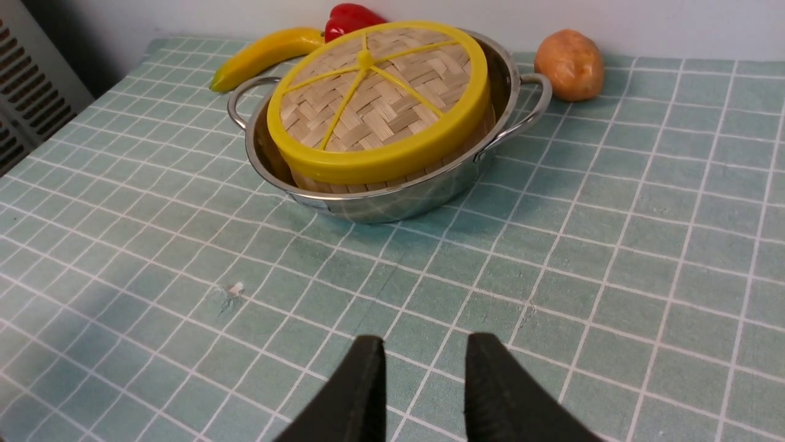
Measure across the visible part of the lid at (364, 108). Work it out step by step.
Actual span: about 21.2 cm
Edges: (275, 143), (486, 62)
Span in the image = sqrt((486 - 275)^2 + (143 - 62)^2) = 226 px
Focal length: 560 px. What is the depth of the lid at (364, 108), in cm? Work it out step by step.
Distance from the camera = focal length * actual span / span in the image = 560 * 21.2 / 226 = 52.5 cm
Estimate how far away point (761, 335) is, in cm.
37.8
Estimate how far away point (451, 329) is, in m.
0.445
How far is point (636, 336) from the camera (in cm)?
40.1
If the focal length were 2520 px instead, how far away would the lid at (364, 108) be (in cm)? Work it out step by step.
Distance from the camera = focal length * actual span / span in the image = 2520 * 21.2 / 226 = 236.4 cm
